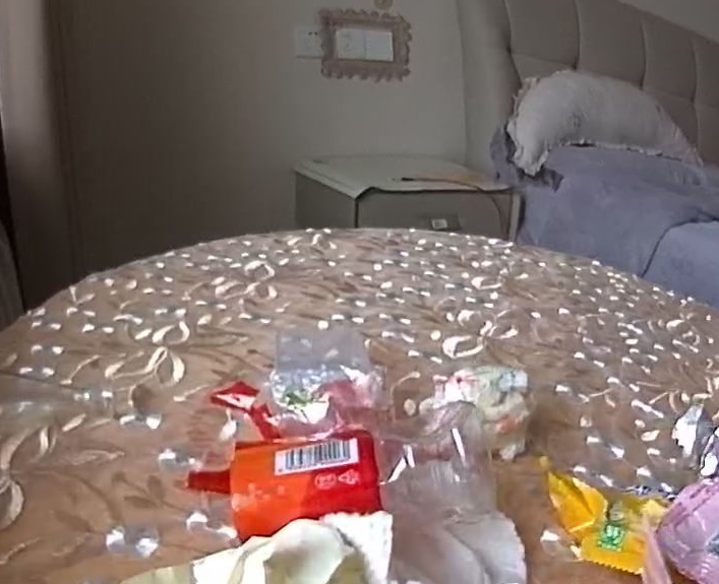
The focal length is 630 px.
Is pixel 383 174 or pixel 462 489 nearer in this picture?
pixel 462 489

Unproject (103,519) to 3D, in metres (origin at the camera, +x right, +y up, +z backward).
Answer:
(-0.118, -0.104, -0.258)

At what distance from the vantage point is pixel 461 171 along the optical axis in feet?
5.52

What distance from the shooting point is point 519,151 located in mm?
1546

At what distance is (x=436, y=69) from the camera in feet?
5.80

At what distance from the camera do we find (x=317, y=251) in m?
0.64

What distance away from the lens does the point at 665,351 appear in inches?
19.87

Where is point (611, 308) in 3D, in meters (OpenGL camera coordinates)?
(0.248, -0.005, -0.579)

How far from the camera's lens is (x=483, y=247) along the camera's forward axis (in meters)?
0.71

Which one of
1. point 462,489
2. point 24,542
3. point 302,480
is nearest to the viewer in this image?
point 302,480

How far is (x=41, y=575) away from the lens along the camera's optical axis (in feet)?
0.72

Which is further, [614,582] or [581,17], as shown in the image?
[581,17]

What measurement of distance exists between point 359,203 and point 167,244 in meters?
0.54

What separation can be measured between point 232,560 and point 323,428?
0.11 m

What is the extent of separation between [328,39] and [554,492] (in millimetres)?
1545

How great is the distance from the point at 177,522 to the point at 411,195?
49.32 inches

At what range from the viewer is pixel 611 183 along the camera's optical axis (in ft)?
4.55

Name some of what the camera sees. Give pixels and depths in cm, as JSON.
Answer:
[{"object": "orange packet", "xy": [297, 483], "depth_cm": 21.5}, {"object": "nightstand", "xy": [399, 194], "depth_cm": 144.0}, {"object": "crumpled patterned wrapper", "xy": [490, 402], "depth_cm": 32.1}, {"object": "yellow candy wrapper", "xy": [602, 524], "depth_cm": 25.3}]
